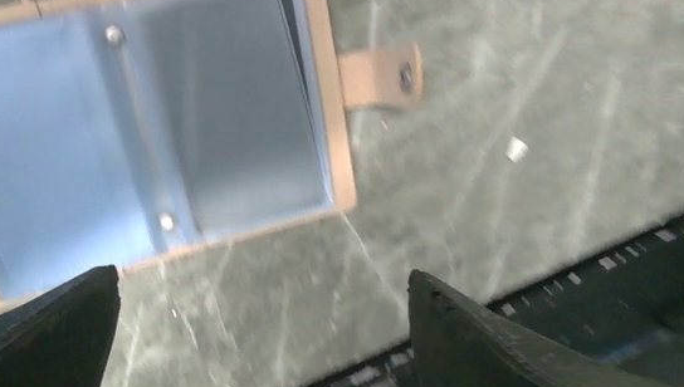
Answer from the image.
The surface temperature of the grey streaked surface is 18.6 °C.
0.096 m: is pixel (140,74) farther than that from the camera? Format: JSON

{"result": true}

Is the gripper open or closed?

The gripper is open.

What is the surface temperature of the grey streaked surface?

18.6 °C

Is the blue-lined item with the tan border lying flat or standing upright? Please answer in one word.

Flat

Given the spot at (117,125) and pixel (511,288), return the one farther from the camera. Format: JSON

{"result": "pixel (511,288)"}

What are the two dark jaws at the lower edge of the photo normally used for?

They are normally used for grasping and holding objects.

